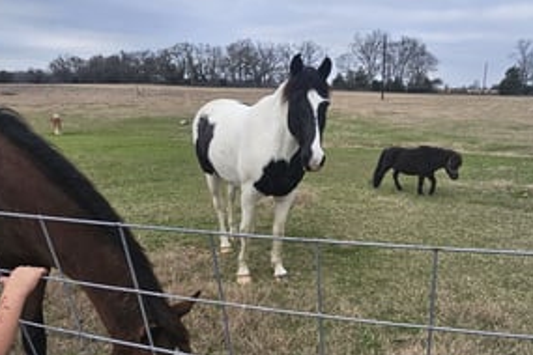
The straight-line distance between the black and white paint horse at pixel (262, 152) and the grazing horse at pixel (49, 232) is 256.7 cm.
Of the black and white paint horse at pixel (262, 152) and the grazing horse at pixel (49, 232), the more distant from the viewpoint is the black and white paint horse.
